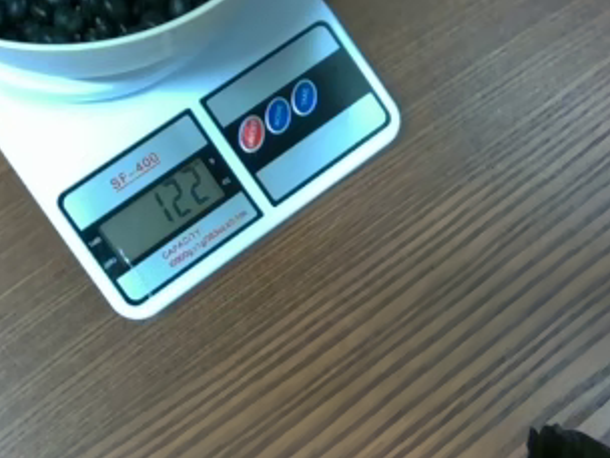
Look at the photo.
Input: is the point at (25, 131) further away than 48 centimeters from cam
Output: No
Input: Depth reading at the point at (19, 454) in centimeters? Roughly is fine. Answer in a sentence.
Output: I'd estimate 26 centimeters.
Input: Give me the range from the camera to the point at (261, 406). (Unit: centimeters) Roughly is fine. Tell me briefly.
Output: About 28 centimeters.
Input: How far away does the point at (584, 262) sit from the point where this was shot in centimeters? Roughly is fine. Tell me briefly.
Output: Approximately 32 centimeters.
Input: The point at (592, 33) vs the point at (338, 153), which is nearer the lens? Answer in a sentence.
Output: It's the point at (338, 153).
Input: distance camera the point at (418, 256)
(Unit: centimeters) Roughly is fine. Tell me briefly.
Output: Somewhere near 30 centimeters.
